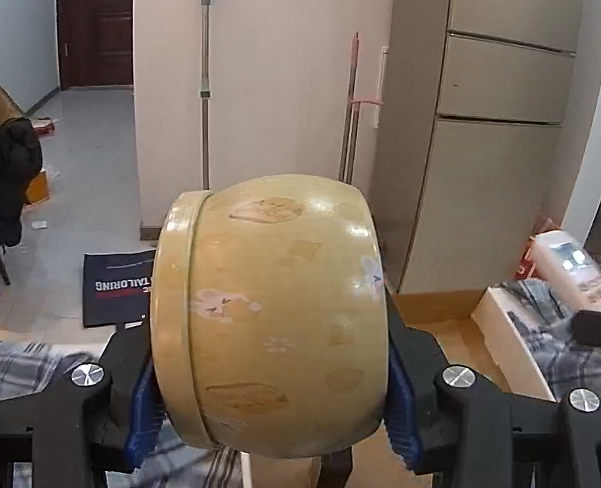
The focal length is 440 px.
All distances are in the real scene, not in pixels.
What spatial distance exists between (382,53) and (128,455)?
1.671 metres

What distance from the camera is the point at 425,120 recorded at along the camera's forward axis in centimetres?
127.9

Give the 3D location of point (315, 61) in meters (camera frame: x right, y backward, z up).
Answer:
(0.061, -1.495, 0.660)

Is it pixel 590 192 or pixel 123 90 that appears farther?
pixel 123 90

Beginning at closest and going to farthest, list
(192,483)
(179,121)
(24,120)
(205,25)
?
1. (192,483)
2. (24,120)
3. (205,25)
4. (179,121)

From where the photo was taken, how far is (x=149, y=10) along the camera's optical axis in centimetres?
129.2

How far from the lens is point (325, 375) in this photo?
81mm

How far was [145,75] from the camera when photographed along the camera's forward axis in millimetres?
1415

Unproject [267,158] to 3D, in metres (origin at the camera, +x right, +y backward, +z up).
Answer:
(-0.127, -1.667, 0.331)

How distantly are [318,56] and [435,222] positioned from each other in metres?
0.722

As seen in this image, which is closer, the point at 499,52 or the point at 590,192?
the point at 499,52

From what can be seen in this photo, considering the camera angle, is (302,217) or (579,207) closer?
(302,217)

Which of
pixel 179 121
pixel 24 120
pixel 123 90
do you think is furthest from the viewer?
pixel 123 90

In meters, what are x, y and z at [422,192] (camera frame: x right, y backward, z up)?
(0.384, -1.340, 0.155)

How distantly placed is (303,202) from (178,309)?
3.4 cm

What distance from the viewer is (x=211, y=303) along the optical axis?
8.2 cm

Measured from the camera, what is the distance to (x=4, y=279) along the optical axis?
1.389m

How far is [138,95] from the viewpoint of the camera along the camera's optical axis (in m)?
1.451

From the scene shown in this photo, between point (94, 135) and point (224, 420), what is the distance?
3.093m

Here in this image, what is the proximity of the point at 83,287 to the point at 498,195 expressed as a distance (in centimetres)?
150.0

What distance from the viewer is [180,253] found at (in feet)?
0.281

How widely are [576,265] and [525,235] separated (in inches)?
58.48

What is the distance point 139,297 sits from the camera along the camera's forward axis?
146.5 centimetres
